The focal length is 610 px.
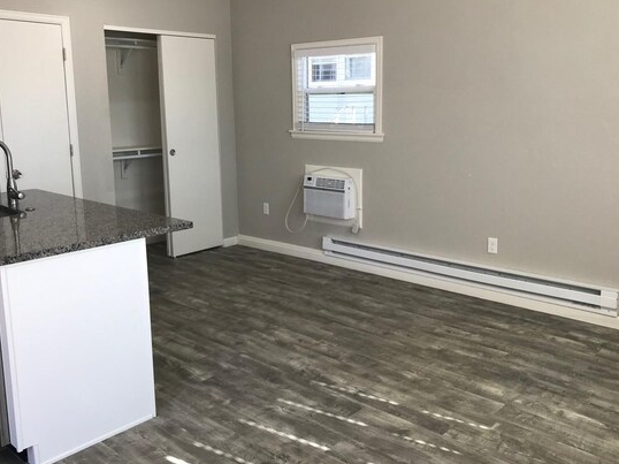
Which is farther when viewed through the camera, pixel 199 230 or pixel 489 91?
pixel 199 230

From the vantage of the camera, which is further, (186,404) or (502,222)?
(502,222)

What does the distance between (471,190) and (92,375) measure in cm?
291

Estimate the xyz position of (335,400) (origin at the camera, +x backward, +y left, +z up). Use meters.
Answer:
(-3.01, -0.13, -0.82)

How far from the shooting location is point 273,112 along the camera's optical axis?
18.3 feet

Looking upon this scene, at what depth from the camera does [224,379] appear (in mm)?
3240

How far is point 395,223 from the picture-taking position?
4.90m

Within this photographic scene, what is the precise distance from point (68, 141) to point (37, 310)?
2724 mm

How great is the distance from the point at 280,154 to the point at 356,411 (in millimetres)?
3167

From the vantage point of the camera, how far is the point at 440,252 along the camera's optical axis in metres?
4.68

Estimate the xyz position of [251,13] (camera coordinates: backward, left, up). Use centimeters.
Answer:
(-557, 53, 201)

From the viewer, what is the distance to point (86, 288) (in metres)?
2.49

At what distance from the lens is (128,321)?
2662 millimetres

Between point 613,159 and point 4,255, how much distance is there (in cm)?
337

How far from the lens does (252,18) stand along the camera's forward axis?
18.3 ft

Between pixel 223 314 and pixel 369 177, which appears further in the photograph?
pixel 369 177

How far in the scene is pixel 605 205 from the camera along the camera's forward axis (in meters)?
3.82

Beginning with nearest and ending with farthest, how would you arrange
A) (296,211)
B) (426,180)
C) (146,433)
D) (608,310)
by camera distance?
(146,433) → (608,310) → (426,180) → (296,211)

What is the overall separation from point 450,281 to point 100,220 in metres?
2.77

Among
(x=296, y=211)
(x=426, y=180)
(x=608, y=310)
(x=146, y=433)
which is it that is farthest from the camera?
(x=296, y=211)

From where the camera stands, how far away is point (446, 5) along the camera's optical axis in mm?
4296

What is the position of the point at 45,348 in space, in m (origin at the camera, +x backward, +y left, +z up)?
(-2.40, 1.04, -0.46)

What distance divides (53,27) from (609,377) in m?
4.36
